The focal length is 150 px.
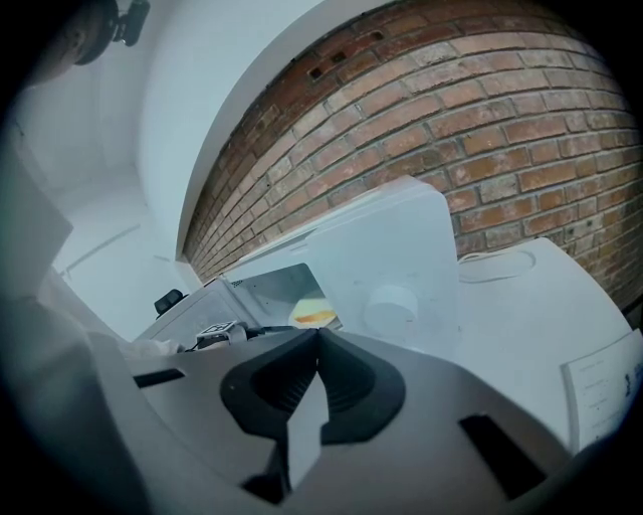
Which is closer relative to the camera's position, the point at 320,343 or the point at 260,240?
the point at 320,343

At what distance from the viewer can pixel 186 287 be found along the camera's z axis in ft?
5.45

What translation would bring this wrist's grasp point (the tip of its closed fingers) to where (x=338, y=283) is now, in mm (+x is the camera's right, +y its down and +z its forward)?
(20, -32, 14)

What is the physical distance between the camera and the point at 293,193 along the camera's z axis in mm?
477

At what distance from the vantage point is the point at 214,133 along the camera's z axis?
0.36 metres

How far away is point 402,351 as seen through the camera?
0.07m

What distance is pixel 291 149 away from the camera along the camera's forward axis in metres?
0.40

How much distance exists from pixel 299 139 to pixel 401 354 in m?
0.51

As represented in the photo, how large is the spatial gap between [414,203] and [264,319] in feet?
1.44

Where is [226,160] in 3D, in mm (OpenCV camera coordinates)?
(-419, -421, 535)

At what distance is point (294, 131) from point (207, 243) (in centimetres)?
108.9

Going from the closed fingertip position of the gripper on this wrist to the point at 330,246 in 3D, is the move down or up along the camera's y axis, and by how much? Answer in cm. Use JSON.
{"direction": "up", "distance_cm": 6.0}

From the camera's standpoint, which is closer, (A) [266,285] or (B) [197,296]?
(B) [197,296]

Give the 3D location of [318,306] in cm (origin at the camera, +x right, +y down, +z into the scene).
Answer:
(-0.8, 11.3, 33.7)

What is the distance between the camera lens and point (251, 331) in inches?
9.97

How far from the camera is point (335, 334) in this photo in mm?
96

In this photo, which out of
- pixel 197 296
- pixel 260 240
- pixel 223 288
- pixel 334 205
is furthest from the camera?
pixel 260 240

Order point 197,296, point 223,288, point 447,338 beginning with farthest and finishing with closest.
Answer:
point 223,288
point 197,296
point 447,338

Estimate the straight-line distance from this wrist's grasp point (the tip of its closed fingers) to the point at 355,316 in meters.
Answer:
0.04

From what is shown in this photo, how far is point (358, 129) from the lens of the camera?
304 mm

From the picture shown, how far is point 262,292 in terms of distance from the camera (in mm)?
434

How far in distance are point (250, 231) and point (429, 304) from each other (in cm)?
74.1

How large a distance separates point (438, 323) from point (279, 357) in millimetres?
114

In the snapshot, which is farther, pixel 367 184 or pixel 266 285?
pixel 266 285

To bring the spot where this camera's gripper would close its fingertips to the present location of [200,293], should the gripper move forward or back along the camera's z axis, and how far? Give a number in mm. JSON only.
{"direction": "forward", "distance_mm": 186}

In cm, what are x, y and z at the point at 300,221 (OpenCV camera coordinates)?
(-7.5, -12.1, 51.7)

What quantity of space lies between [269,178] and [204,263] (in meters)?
1.32
